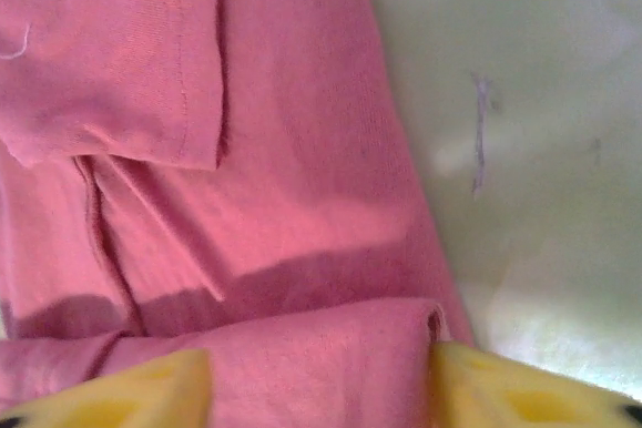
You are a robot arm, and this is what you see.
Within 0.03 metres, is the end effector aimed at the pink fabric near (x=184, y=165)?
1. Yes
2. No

2

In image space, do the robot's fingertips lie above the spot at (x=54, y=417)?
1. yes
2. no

1

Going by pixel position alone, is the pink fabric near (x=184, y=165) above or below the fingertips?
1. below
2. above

2

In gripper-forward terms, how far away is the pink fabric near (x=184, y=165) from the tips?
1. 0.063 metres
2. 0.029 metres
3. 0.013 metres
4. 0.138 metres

1

